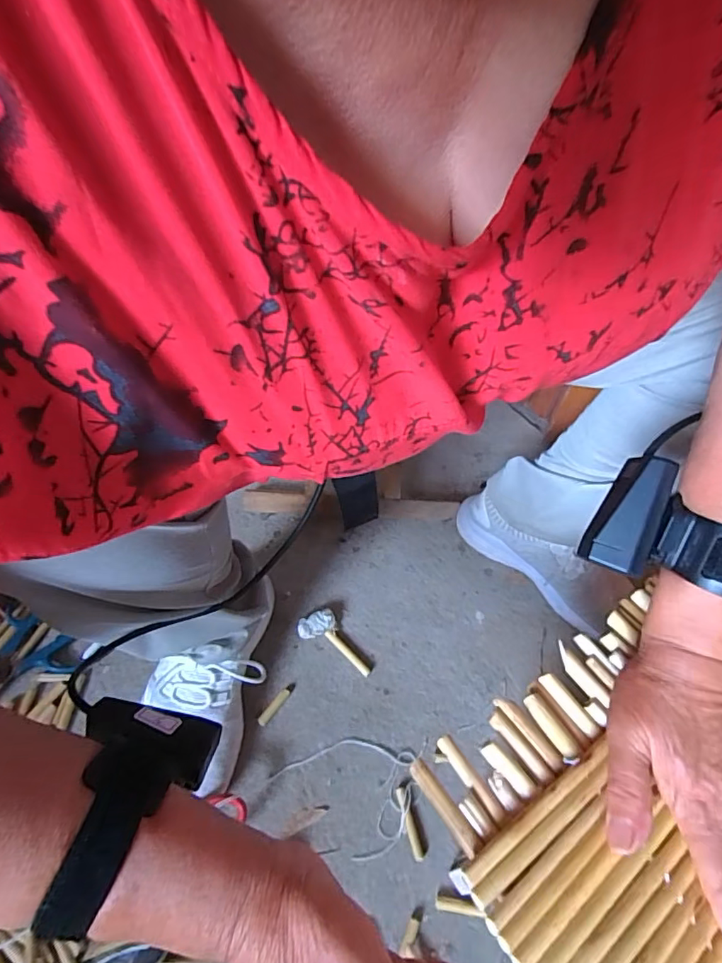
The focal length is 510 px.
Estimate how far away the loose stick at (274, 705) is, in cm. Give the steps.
Edge pixels: (294, 683), (259, 725)
Physical size ≈ 5.7 cm
Size in the image = sqrt((294 - 259)^2 + (725 - 683)^2) = 55 px
Distance from the camera = focal length * physical size / size in the image = 510 * 5.7 / 55 = 52.9 cm
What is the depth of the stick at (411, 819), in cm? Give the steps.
Edge pixels: (401, 784), (419, 862)
Physical size ≈ 7.3 cm
Size in the image = sqrt((419 - 401)^2 + (862 - 784)^2) = 80 px
Distance from the camera = focal length * physical size / size in the image = 510 * 7.3 / 80 = 46.5 cm
